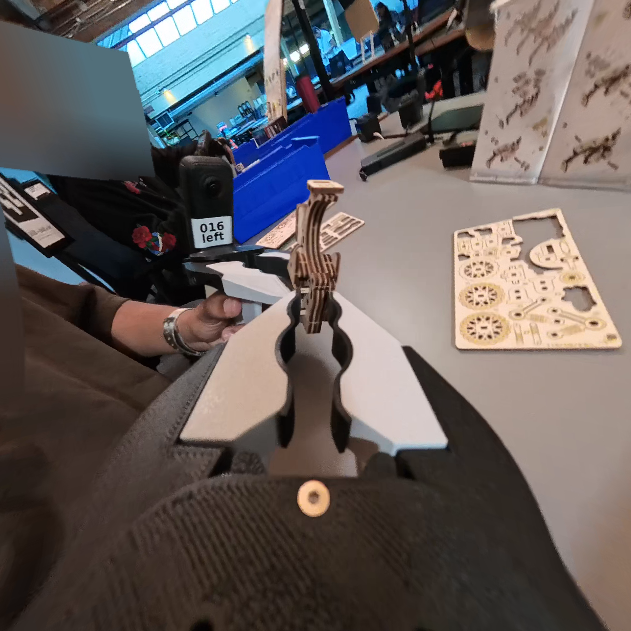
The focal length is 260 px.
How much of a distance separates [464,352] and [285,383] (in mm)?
180

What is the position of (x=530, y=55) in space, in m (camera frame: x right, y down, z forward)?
(0.222, -0.268, 0.272)

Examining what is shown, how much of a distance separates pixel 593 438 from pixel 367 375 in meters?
0.153

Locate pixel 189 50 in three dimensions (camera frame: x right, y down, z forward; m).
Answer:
(-2.331, -4.915, 4.909)

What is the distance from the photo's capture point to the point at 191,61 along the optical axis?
4.974 m

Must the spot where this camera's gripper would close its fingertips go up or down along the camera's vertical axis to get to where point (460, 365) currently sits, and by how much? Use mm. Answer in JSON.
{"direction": "down", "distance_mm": 53}

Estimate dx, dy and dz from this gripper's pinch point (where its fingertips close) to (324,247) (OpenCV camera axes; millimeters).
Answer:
(15, -96, 278)

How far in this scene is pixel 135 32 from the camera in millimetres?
4613

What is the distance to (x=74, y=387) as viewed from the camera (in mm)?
237

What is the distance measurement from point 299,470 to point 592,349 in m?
0.215

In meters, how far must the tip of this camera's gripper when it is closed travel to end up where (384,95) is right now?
3.643

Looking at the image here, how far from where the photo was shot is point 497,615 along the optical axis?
38 millimetres

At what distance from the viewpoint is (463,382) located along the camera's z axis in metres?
0.192

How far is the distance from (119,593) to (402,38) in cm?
289.4

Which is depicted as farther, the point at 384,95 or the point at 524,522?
the point at 384,95

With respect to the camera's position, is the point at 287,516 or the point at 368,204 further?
the point at 368,204

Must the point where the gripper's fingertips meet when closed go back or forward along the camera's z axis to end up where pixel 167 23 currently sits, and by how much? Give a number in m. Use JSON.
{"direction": "forward", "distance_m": 4.540}

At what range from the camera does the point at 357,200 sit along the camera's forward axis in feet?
1.650

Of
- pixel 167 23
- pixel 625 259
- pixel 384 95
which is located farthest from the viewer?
pixel 167 23

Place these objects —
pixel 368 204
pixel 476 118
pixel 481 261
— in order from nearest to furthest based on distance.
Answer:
pixel 481 261
pixel 368 204
pixel 476 118

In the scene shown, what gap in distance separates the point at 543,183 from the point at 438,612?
15.75 inches

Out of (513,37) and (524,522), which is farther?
(513,37)

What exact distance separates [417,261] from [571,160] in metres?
0.174

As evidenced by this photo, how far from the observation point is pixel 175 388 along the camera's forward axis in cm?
7.7

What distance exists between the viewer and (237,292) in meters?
0.186

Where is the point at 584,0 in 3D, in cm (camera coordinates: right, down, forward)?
(23.3, -27.4, 23.0)

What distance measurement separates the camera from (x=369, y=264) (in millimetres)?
345
